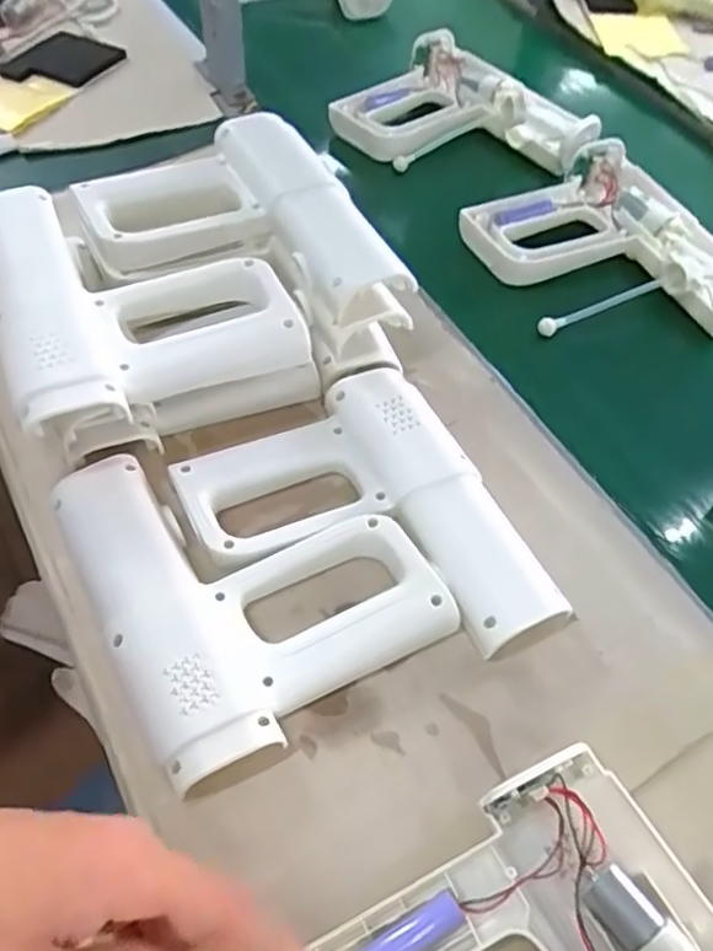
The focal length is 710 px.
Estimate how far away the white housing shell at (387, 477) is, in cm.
43.4
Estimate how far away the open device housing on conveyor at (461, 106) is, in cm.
68.9
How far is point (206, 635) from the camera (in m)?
0.411
